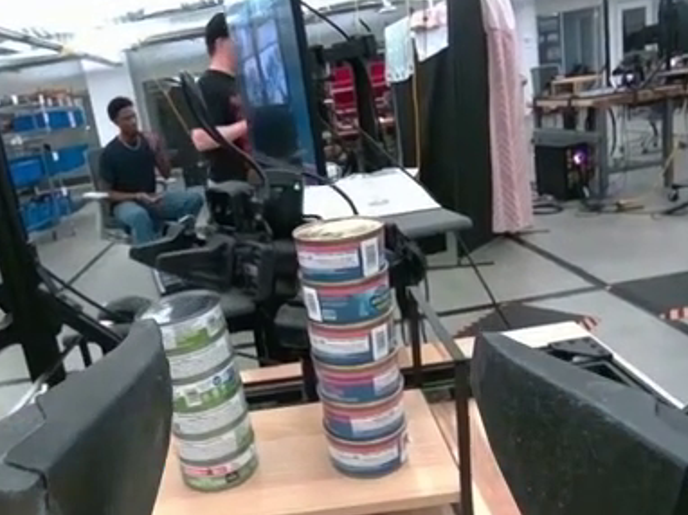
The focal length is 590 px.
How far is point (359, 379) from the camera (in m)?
0.542
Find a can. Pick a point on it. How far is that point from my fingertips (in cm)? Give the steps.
Where the fingertips would meet: pixel (331, 357), depth ≈ 10.9 cm
Can: pixel (341, 247), depth ≈ 51.0 cm
Ahead = object depth − fingertip depth = 51.0 − 10.9 = 40.1 cm
Right of the fingertips ≈ 4.7 cm
Down from the fingertips ≈ -2.8 cm
Distance = √(ahead² + right² + down²) = √(40.1² + 4.7² + (-2.8)²) = 40.5 cm
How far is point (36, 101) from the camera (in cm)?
508.9
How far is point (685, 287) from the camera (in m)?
3.151
